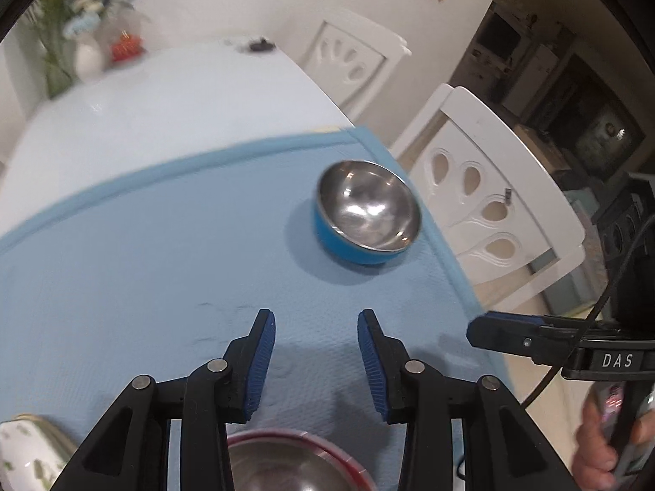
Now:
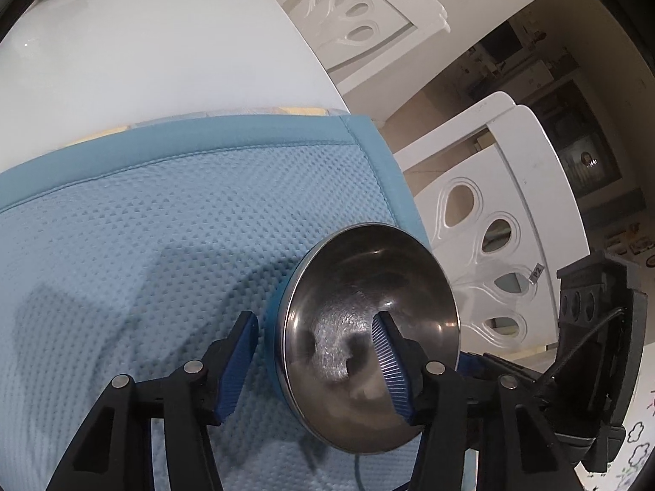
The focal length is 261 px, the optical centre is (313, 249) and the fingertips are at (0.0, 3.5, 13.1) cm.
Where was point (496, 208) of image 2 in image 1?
[463, 160]
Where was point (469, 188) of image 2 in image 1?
[442, 154]
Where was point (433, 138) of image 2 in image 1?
[411, 130]
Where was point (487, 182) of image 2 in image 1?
[452, 146]
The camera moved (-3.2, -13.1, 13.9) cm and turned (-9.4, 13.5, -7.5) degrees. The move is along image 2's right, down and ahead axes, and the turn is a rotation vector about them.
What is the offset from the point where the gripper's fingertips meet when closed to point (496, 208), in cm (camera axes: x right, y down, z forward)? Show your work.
Match in image 1: (463, 160)
Lens distortion: large, but it mostly cancels out here
Corrected for the turn = (463, 160) rotated by (9.4, -13.5, 7.5) degrees = (408, 138)
Disparity in x = 408 - 496 = -88 px
Pixels from centre = 408 - 313 = 95 px
Depth = (focal length · move right - pixels from centre · move ahead) / disparity = (261 · (-3.2) - 95 · 13.9) / (-88) = (-835.2 - 1320.5) / (-88) = -2155.7 / (-88) = 24.5 cm
Right of the camera ≈ 21.0 cm
Down from the camera ≈ -4.7 cm
Offset = (right, down, depth) - fingertips = (21.0, -4.7, 24.5) - (0.0, 3.5, 13.1) = (21.0, -8.2, 11.4) cm
Is that point where the fingertips would close? no
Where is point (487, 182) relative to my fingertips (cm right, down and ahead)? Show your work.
Match in image 1: (452, 146)
Lens distortion: large, but it mostly cancels out here
Corrected for the turn = (452, 146) rotated by (9.4, -13.5, 7.5) degrees = (402, 121)
Disparity in x = 402 - 487 = -85 px
Pixels from centre = 402 - 313 = 89 px
Depth = (focal length · move right - pixels from centre · move ahead) / disparity = (261 · (-3.2) - 89 · 13.9) / (-85) = (-835.2 - 1237.1) / (-85) = -2072.3 / (-85) = 24.4 cm
Right of the camera ≈ 19.8 cm
Down from the camera ≈ -7.7 cm
Offset = (right, down, depth) - fingertips = (19.8, -7.7, 24.4) - (0.0, 3.5, 13.1) = (19.8, -11.2, 11.3) cm
Is that point where the fingertips would close? no
